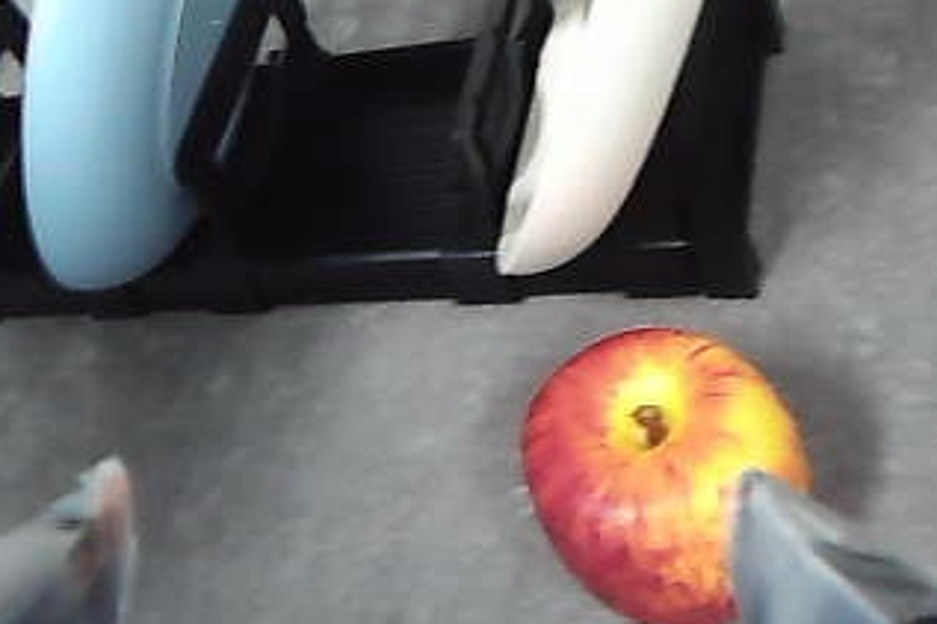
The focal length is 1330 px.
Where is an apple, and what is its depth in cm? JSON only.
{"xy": [663, 474], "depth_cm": 31.6}
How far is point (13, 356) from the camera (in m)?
0.52
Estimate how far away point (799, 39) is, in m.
0.47
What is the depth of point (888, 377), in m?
0.38
